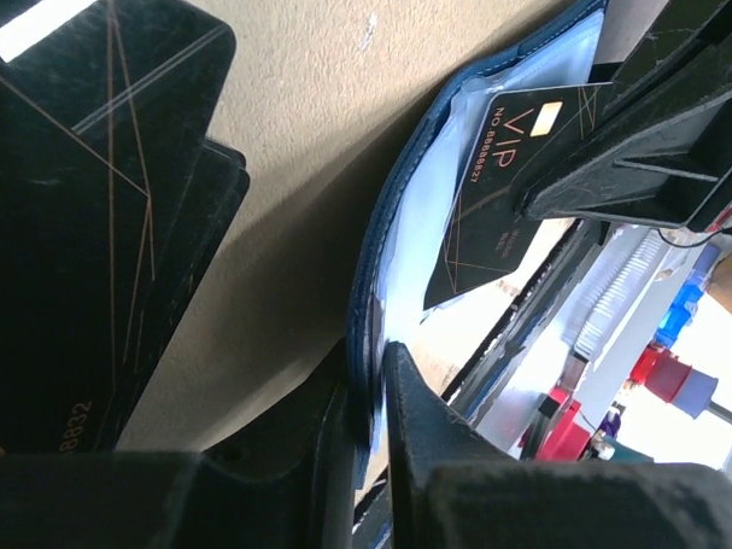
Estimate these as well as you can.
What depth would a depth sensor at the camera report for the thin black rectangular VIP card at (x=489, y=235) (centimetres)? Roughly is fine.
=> 18 cm from the camera.
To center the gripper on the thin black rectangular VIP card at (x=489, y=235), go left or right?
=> right
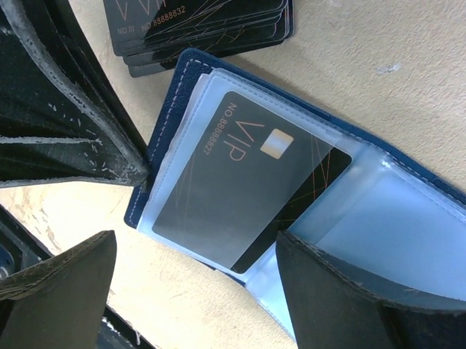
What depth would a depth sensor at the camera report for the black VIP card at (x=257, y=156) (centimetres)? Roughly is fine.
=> 13 cm from the camera.
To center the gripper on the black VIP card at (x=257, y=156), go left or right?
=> right
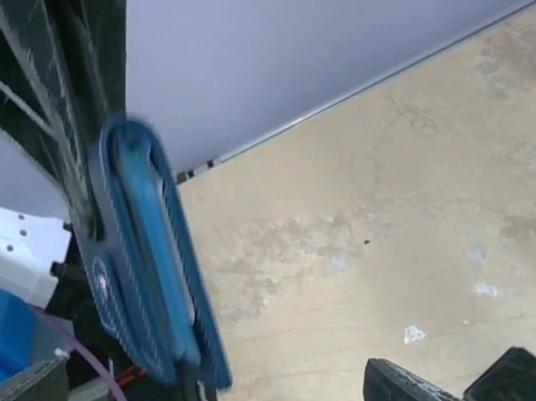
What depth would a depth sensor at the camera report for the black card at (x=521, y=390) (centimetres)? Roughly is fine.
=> 38 cm from the camera.
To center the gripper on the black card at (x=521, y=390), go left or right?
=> right
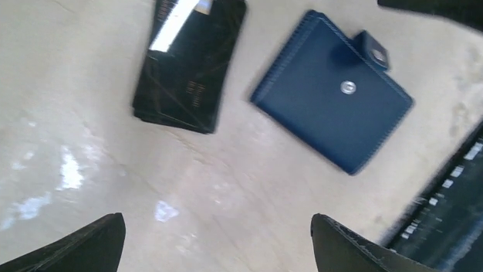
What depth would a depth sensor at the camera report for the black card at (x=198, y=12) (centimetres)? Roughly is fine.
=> 21 cm from the camera.
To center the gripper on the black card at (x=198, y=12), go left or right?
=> left
